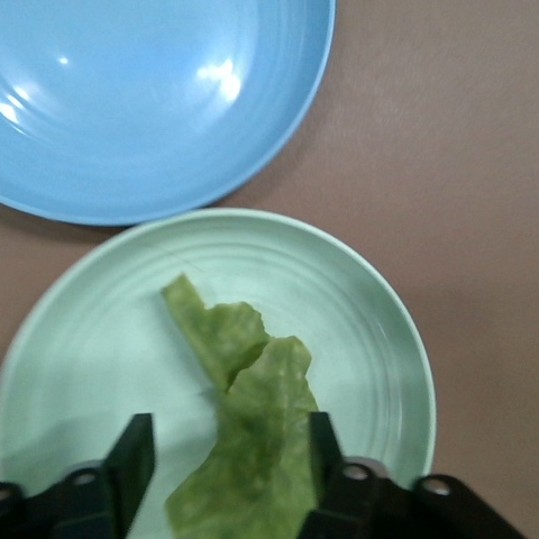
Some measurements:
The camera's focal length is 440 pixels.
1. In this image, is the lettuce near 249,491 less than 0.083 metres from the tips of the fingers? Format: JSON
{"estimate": true}
